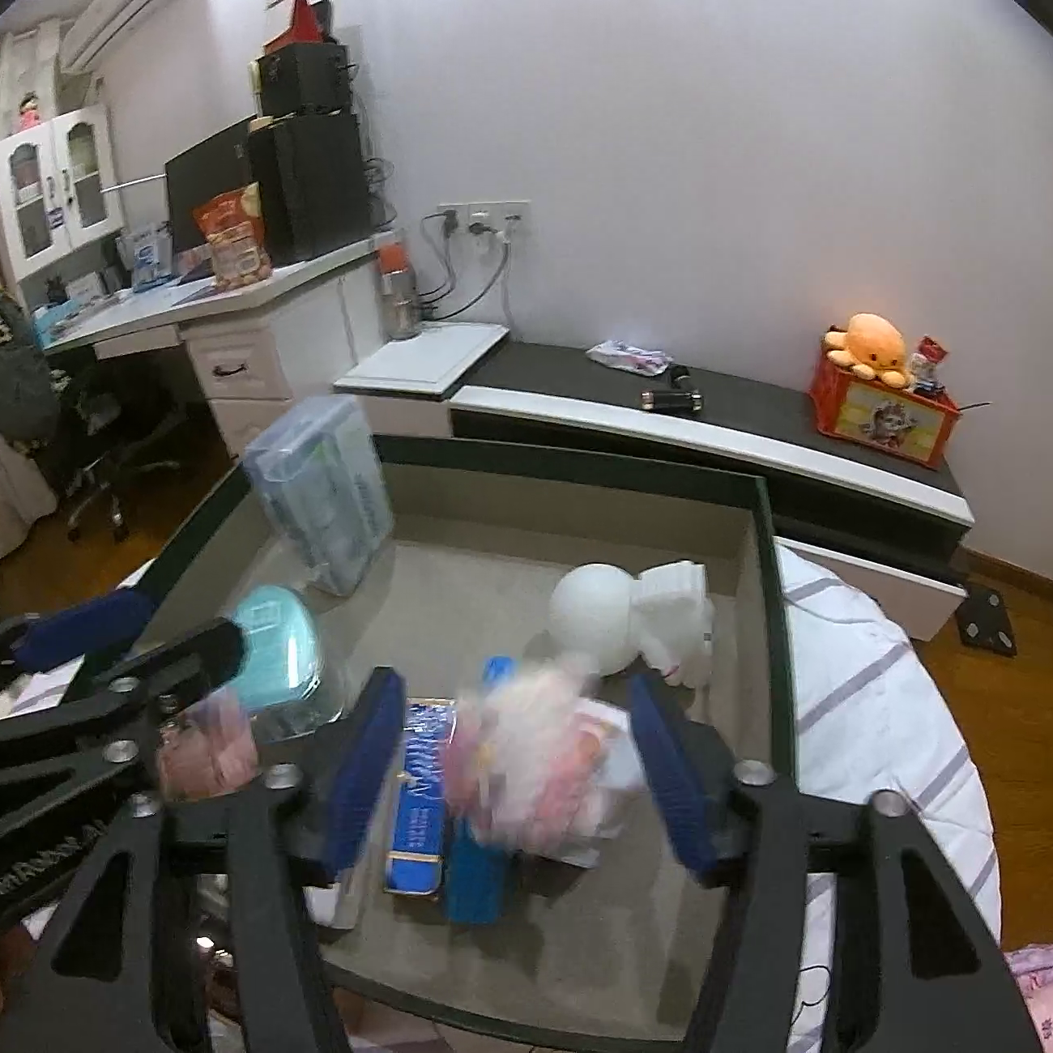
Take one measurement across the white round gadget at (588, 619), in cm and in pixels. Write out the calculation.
Actual size ≈ 3.5 cm
Edges: (549, 619), (637, 619)
Apparent size = 637 - 549 = 88 px
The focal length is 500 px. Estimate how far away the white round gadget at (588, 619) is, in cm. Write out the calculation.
Distance from the camera = focal length · actual size / apparent size = 500 · 3.5 / 88 = 19.9 cm
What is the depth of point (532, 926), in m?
0.138
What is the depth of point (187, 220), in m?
1.056
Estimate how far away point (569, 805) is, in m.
0.122
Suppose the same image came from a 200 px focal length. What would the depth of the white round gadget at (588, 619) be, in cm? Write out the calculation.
Distance from the camera = focal length · actual size / apparent size = 200 · 3.5 / 88 = 8.0 cm
